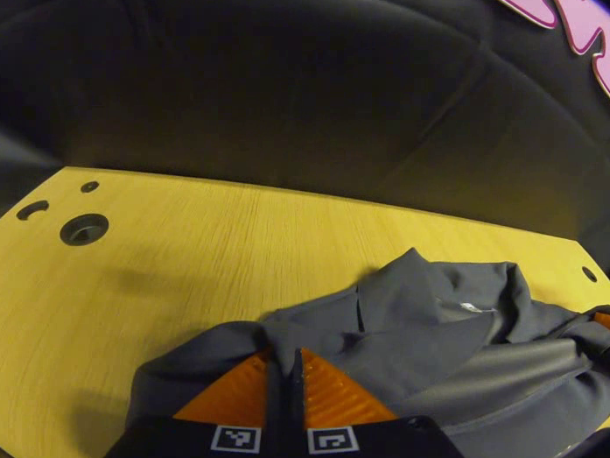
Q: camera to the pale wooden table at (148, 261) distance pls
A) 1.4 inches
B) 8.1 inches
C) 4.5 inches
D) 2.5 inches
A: B) 8.1 inches
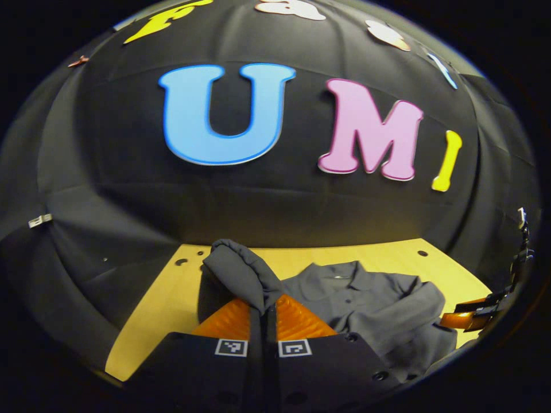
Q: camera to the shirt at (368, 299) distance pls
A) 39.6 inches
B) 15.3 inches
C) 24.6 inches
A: B) 15.3 inches
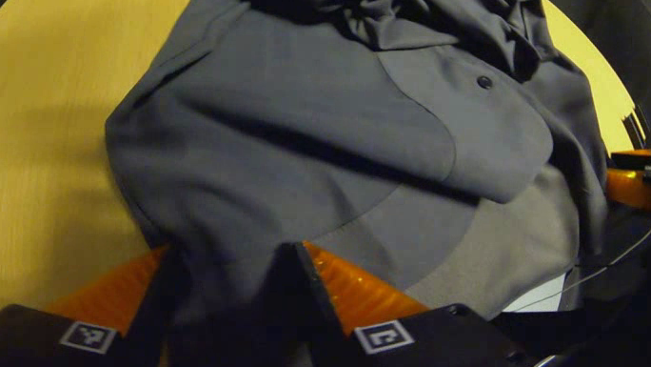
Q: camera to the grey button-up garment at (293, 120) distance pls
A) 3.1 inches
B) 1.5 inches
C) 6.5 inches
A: C) 6.5 inches
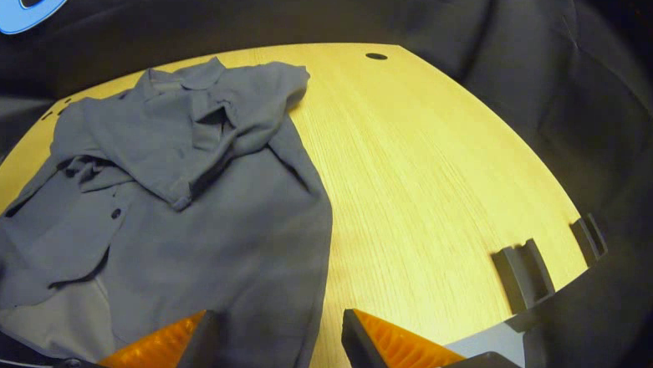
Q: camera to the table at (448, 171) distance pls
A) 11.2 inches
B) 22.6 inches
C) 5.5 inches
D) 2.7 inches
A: A) 11.2 inches
